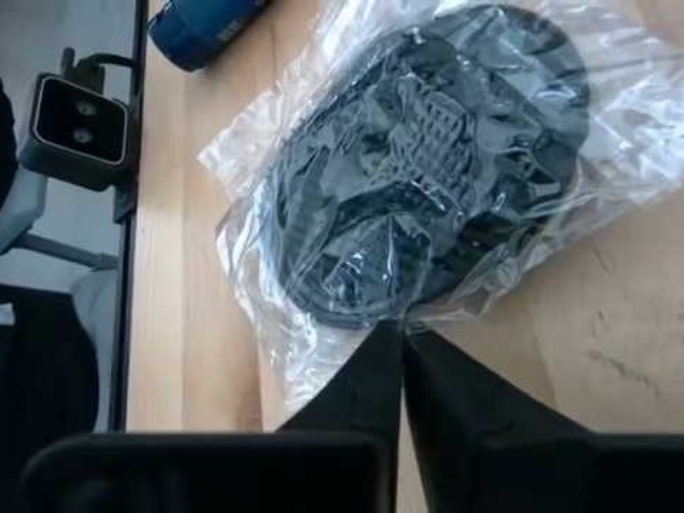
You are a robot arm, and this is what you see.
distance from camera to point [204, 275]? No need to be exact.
About 19 centimetres.
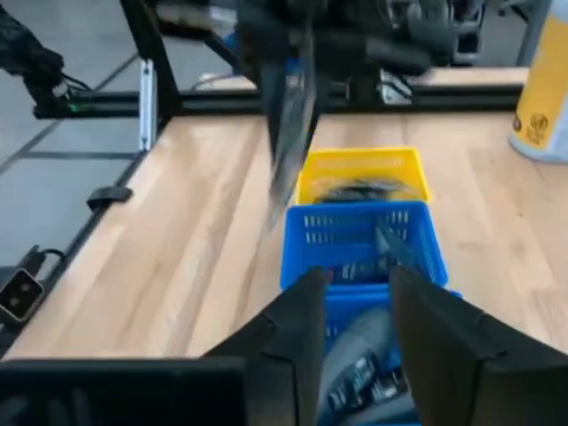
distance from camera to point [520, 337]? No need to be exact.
About 6 centimetres.
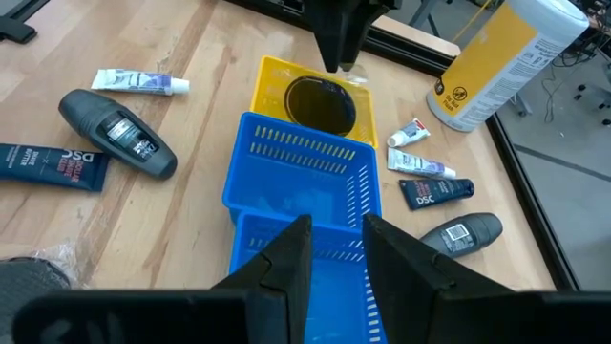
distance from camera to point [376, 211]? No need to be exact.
About 30 centimetres.
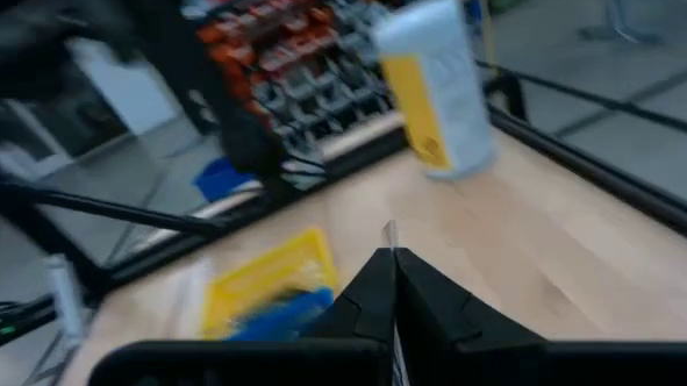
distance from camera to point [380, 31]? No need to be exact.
About 45 centimetres.
